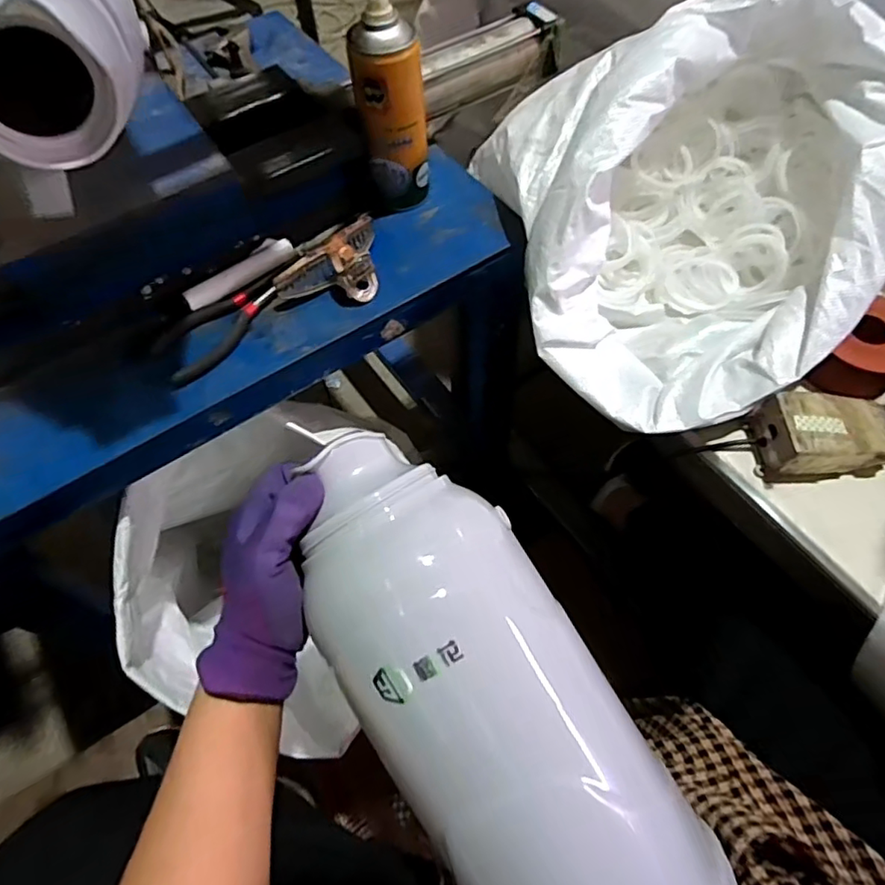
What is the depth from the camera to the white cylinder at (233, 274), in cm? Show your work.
Edges: (187, 304), (290, 242)
Physical size across the view ≈ 11.8 cm
Size in the image = √((290 − 187)² + (304 − 242)²) = 120 px
Focal length ≈ 590 px
Depth = focal length × physical size ÷ size in the image = 590 × 11.8 ÷ 120 = 58.0 cm
